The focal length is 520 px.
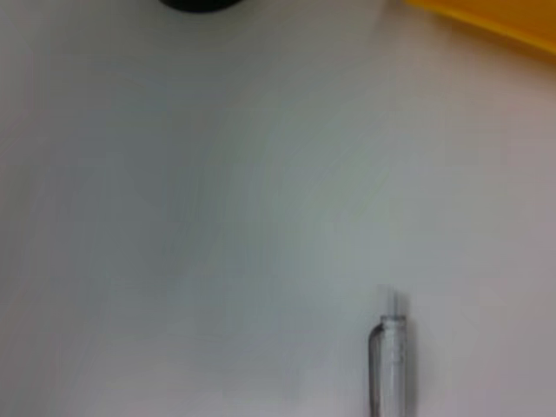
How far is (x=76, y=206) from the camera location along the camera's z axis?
26.6cm

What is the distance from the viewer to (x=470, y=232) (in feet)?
0.771

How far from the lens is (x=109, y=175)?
266 mm

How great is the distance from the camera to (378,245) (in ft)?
0.788

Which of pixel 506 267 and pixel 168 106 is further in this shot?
pixel 168 106

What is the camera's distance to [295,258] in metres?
0.245

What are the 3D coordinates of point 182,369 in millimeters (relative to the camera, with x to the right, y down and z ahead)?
(-47, 74, 244)

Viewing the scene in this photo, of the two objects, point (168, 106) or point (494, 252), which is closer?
point (494, 252)

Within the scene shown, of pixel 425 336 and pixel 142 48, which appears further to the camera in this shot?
pixel 142 48

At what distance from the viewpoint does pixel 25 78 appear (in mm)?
283

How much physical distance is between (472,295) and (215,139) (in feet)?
0.459

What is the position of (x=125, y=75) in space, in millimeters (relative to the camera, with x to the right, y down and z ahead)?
(-82, -70, 274)

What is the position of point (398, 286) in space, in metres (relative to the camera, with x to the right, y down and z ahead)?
(0.051, 0.034, 0.236)

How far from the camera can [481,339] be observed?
8.94 inches

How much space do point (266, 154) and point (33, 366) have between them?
0.151m

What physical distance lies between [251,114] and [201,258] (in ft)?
0.246

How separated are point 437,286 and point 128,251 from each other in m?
0.146

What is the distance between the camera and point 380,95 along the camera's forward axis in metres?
0.252

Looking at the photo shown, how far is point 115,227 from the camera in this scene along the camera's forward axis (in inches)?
10.27

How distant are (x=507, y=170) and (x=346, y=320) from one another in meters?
0.099

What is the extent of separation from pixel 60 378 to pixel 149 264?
6.8 centimetres
